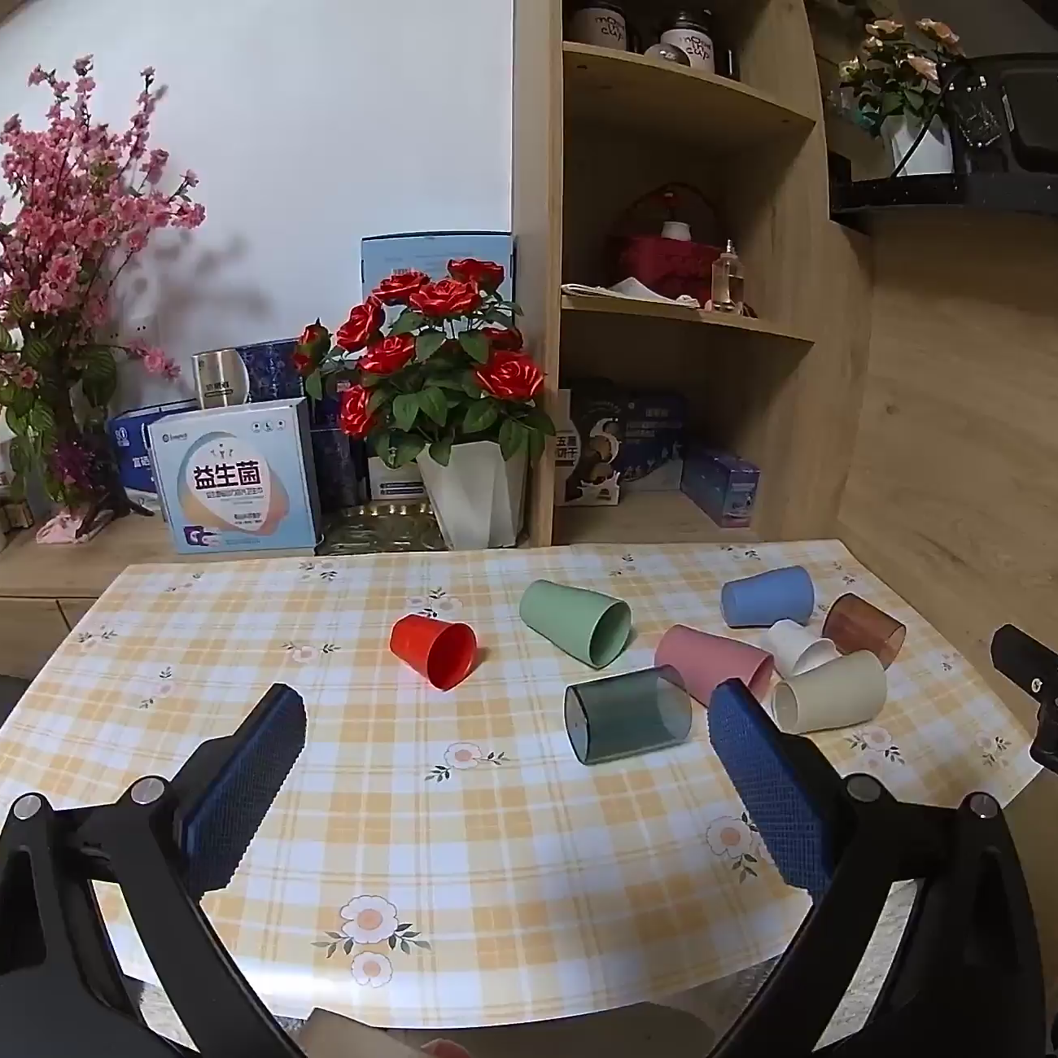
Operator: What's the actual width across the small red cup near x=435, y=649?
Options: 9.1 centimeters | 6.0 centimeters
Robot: 6.0 centimeters
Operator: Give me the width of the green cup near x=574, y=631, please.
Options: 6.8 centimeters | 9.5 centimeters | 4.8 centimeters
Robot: 6.8 centimeters
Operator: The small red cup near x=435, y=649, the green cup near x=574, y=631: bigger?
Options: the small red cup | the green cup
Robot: the green cup
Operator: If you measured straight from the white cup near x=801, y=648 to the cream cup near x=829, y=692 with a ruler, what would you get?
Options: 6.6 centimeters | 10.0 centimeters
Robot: 6.6 centimeters
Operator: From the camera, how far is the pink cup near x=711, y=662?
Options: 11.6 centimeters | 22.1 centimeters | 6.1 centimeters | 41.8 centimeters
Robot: 41.8 centimeters
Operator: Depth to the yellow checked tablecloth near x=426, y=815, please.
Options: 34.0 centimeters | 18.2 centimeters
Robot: 34.0 centimeters
